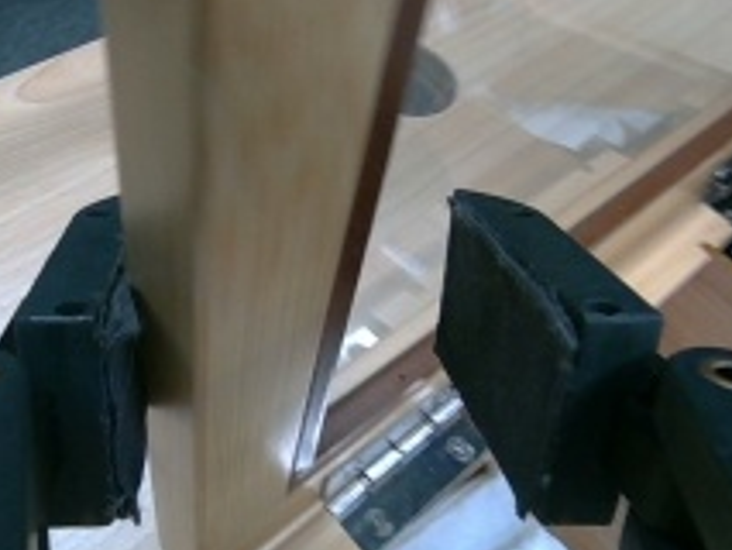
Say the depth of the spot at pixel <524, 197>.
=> 30.5 cm
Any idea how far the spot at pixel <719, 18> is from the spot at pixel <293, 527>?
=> 38.5 cm
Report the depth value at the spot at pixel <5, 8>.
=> 123.4 cm
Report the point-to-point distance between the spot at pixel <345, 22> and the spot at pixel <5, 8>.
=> 140.2 cm
